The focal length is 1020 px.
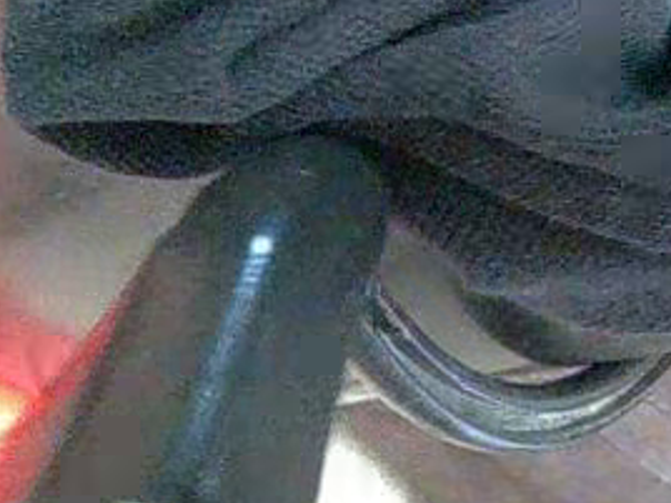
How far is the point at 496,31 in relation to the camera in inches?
3.57

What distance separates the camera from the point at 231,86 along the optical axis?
90mm

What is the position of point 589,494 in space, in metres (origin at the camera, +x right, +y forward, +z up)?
(0.197, 0.777, -0.186)

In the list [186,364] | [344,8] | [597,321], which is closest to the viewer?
[186,364]

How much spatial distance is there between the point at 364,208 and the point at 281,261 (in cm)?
1.2

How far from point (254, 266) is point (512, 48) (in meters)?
0.035

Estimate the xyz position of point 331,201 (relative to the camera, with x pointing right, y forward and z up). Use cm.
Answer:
(0.0, 8.0, 0.4)

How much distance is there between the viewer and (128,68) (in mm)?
91

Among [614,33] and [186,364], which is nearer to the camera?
[186,364]

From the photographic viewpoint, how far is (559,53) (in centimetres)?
9.4

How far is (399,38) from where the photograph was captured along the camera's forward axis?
91 mm

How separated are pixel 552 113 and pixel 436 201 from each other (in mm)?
15

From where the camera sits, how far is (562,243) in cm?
10.2

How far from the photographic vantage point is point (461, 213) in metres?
0.101

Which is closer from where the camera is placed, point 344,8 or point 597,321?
point 344,8

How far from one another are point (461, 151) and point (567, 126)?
0.010m

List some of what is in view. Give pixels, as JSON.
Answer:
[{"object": "dark curved hanger hook", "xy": [509, 404]}]

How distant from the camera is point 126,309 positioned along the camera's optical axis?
7.1 cm
